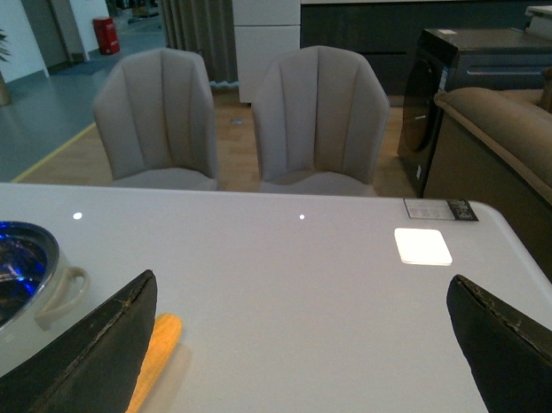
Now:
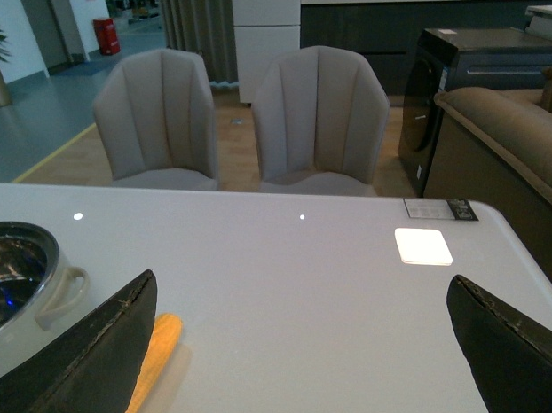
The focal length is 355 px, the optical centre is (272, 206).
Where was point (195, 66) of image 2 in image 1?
[195, 65]
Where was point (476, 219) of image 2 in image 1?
[476, 219]
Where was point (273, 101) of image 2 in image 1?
[273, 101]
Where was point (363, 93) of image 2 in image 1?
[363, 93]
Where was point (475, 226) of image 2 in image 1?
[475, 226]
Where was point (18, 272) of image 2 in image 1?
[17, 272]
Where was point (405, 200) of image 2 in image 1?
[405, 200]
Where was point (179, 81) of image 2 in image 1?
[179, 80]
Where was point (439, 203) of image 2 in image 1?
[439, 203]
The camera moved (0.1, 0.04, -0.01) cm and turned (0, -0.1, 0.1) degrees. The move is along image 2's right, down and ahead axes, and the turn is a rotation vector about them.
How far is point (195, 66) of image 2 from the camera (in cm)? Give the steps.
In image 1: (195, 65)
Lens distortion: small
With the camera's turn undone = (195, 65) rotated by (0, 0.1, -0.1) degrees = (195, 65)
Shift in y = 65 - 66 = -1 px, too small to triangulate
Estimated depth ≈ 121.4 cm
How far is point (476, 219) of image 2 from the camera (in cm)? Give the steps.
In image 1: (476, 219)
Lens distortion: small
With the camera's turn undone = (476, 219) rotated by (0, 0.1, -0.1) degrees = (477, 219)
Shift in x = 477 - 476 = 1 px, too small to triangulate
Estimated depth ≈ 72.0 cm
